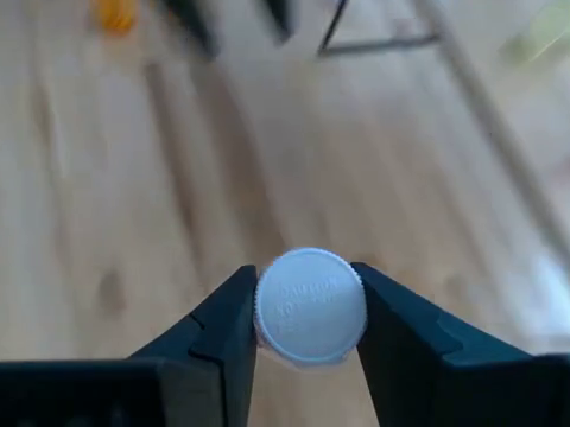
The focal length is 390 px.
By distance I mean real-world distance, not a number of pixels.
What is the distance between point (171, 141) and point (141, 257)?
0.373 feet

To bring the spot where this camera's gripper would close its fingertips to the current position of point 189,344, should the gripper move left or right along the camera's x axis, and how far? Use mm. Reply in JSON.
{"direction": "left", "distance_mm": 22}

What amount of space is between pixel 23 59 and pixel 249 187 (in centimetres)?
24.4

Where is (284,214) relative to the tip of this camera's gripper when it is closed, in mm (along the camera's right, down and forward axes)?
(-8, -18, 249)

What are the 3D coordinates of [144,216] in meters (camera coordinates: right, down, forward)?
(-0.120, 0.003, 0.324)

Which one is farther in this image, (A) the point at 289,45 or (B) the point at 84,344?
(A) the point at 289,45

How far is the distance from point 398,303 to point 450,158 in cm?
39.8

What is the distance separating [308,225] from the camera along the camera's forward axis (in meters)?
0.360

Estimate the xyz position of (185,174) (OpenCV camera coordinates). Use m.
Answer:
(-0.090, -0.035, 0.348)

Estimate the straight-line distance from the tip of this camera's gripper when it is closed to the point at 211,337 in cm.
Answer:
4.9

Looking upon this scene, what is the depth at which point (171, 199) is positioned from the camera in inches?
13.22

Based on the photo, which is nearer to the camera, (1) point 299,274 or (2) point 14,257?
(1) point 299,274

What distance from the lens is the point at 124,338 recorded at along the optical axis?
28.5cm

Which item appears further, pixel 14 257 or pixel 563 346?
pixel 563 346

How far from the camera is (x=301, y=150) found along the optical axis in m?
0.390

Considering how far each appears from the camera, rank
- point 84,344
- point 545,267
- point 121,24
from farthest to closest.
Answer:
point 545,267
point 121,24
point 84,344

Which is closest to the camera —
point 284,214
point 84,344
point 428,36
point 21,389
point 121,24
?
point 21,389

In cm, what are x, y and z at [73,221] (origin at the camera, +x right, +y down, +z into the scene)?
(-17.3, 0.6, 30.7)

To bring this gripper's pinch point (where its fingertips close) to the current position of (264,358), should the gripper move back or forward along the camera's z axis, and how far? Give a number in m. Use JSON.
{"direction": "forward", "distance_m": 0.197}

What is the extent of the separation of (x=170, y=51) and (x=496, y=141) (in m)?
0.386

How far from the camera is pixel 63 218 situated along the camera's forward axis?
0.306 m

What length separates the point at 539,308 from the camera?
15.40 inches

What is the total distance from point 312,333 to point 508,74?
1.841 feet

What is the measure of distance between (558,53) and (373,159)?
0.172 metres

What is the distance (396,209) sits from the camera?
0.392 m

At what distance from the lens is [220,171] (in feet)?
1.175

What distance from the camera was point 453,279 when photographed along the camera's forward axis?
1.241ft
